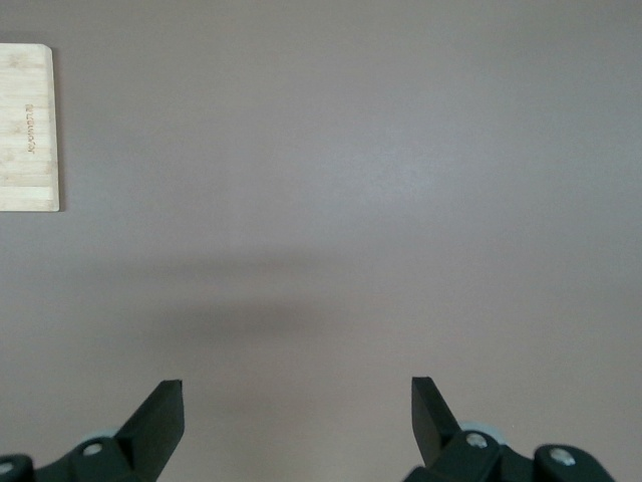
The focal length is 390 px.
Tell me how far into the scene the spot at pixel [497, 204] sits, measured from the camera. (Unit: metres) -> 0.580 m
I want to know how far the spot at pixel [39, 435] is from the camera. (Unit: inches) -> 24.3 in
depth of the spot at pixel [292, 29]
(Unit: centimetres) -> 56.4 cm
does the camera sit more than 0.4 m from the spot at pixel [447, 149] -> yes
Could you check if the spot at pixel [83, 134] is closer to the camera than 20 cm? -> no
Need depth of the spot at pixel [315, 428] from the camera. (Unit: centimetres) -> 61.3 cm
